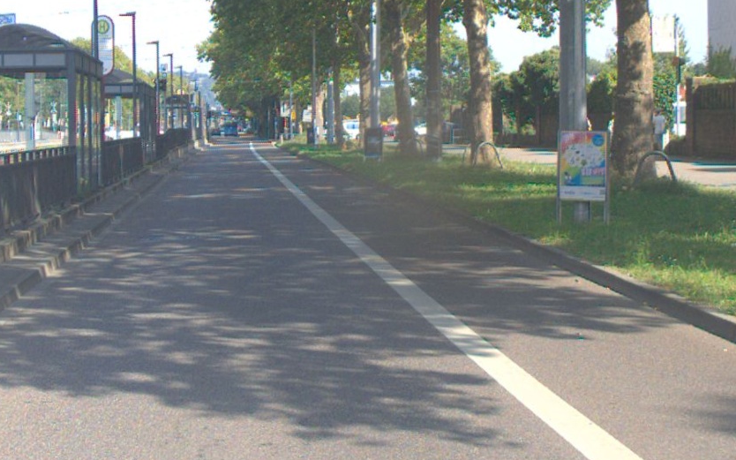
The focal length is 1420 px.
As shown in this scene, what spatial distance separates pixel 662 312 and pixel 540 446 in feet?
16.0

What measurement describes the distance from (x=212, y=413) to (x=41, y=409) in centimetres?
95

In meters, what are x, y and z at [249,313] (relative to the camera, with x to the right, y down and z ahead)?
(-0.97, 0.65, 11.65)

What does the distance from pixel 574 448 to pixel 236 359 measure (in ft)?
10.4

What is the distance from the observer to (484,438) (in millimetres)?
7066

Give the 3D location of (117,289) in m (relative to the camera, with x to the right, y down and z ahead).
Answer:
(-2.38, 0.54, 13.48)

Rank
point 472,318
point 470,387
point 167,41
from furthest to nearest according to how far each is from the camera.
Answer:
point 167,41 > point 472,318 > point 470,387

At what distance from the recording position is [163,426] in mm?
7342

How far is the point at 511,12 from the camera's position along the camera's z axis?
6814 centimetres

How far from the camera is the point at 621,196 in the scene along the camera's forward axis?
2309 cm

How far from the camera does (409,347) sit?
9.76m

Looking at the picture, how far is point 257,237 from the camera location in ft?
62.6

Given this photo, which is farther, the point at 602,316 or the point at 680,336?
the point at 602,316

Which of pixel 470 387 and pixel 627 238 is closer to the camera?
pixel 470 387

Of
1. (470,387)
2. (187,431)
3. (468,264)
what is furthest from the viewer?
(468,264)

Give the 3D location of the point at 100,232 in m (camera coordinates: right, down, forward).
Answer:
(-4.03, 0.05, 21.31)

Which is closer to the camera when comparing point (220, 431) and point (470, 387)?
point (220, 431)

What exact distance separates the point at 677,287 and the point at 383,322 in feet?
8.66

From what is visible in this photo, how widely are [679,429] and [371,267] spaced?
8.06 meters

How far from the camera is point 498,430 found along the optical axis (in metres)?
7.17

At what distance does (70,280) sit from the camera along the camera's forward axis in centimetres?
1462

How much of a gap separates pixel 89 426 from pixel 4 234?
9.58 metres

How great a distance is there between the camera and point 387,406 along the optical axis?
25.6 ft
